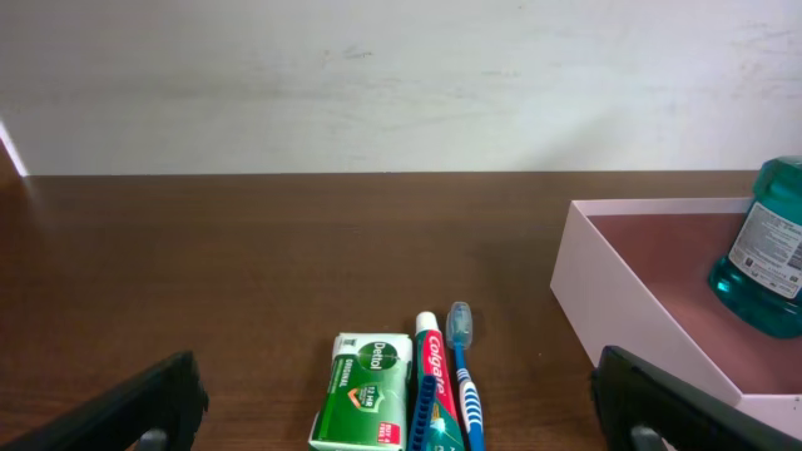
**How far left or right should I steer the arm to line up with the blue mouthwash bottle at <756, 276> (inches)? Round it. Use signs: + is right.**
+11

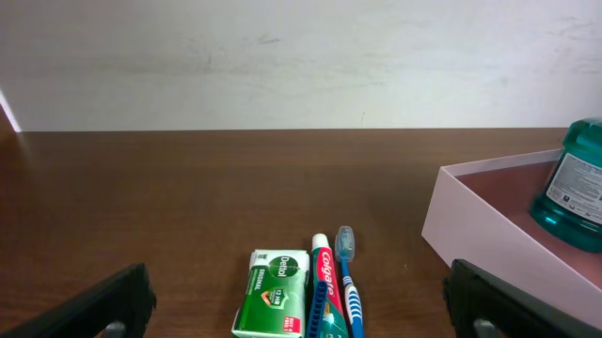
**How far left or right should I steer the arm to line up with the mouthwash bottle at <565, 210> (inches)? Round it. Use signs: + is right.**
+11

